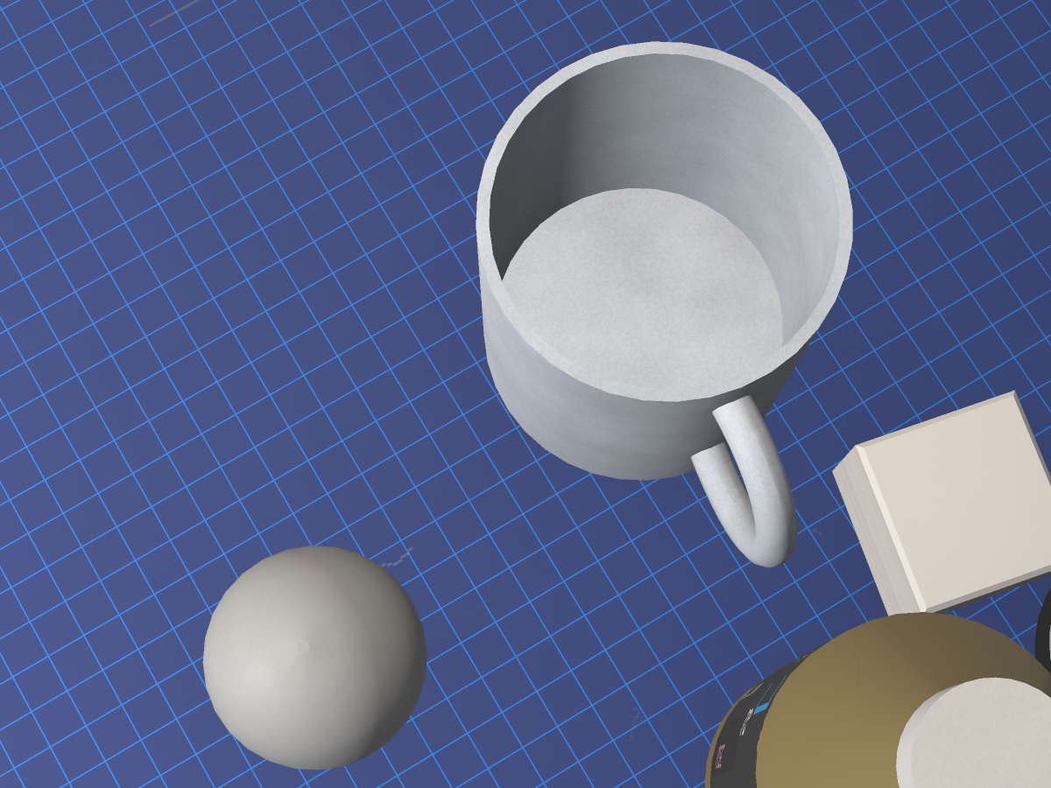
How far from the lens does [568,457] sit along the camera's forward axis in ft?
1.692

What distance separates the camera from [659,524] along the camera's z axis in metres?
0.521

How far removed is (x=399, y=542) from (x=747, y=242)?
129 mm

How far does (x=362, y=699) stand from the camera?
0.460m

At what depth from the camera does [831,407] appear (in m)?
0.528

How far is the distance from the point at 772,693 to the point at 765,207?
14.9 centimetres

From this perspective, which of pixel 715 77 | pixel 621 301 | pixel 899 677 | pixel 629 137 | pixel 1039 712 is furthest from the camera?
pixel 621 301

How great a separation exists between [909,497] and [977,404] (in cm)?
3.1

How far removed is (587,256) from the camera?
0.533 metres

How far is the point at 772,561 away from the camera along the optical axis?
18.06 inches

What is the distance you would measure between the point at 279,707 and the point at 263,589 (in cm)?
2.9

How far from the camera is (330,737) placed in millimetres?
462

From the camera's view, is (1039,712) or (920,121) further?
(920,121)

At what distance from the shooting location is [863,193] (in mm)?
542

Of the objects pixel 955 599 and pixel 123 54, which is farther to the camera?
pixel 123 54

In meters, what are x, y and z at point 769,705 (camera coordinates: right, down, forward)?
(0.052, 0.066, 0.402)

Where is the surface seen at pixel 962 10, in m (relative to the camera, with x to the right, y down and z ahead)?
(0.128, -0.112, 0.554)

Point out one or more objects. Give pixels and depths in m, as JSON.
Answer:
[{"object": "ball", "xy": [314, 657], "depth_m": 0.456}, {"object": "block", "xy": [951, 507], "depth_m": 0.481}]
